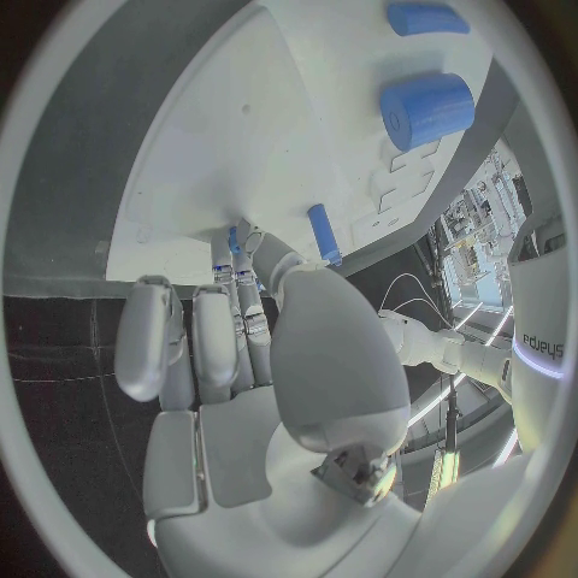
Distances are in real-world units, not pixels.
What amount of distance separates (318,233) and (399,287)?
74.8cm

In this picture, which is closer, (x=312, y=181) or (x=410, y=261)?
(x=312, y=181)

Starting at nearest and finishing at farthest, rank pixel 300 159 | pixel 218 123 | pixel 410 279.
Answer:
pixel 218 123 < pixel 300 159 < pixel 410 279

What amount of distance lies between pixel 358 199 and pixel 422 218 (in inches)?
12.02

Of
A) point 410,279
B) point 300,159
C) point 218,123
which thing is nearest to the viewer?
point 218,123

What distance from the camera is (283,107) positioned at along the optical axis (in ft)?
0.213

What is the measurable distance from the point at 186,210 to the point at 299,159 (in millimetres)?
87

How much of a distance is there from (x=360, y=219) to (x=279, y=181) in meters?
0.149

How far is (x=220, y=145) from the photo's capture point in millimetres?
72

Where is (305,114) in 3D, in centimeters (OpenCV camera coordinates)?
(1.3, -7.9, 7.1)

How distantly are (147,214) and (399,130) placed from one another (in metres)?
0.175

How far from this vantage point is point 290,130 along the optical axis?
79mm

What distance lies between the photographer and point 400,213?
226 mm

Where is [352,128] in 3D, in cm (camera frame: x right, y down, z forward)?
(4.7, -8.7, 8.3)

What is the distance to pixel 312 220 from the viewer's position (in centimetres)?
13.9

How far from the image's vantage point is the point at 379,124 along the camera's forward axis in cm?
8.1

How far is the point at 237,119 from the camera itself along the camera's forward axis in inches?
2.48

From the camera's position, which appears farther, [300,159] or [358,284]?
[358,284]

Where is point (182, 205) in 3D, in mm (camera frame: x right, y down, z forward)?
(-71, -48, 97)

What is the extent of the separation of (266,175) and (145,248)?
0.125 meters

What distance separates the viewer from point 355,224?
8.70 inches

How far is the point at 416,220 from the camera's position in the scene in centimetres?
30.9
